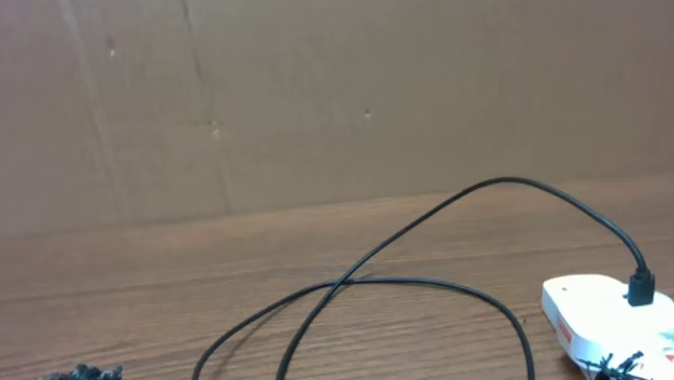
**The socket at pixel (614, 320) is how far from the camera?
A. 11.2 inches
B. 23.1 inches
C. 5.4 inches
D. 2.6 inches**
A

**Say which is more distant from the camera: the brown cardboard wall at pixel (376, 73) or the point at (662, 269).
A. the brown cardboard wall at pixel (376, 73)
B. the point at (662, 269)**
A

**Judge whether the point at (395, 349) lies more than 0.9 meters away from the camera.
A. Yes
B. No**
B

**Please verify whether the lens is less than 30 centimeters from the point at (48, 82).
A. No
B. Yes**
A

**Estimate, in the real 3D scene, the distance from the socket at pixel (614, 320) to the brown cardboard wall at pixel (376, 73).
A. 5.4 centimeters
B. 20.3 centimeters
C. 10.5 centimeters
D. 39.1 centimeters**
D

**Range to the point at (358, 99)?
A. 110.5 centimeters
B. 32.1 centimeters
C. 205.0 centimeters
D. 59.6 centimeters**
D

